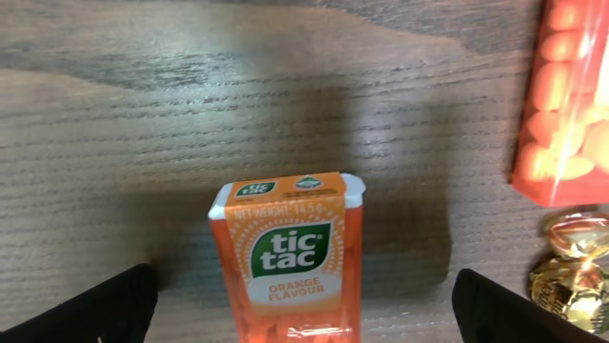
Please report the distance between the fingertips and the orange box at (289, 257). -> 23 mm
